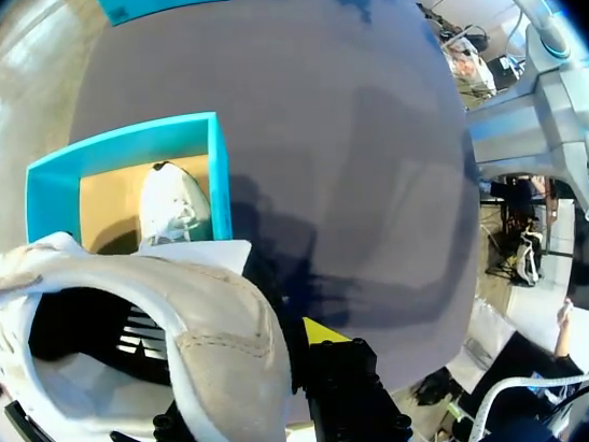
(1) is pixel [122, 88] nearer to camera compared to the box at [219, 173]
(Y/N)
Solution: N
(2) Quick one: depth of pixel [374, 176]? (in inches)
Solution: The camera is 15.7 inches from pixel [374, 176].
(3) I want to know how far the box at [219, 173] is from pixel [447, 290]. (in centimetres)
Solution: Best guess: 56.7 centimetres.
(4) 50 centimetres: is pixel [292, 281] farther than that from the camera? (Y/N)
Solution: N
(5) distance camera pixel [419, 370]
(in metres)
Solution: Roughly 0.460 metres from the viewpoint.
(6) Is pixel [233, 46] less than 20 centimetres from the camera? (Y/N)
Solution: N
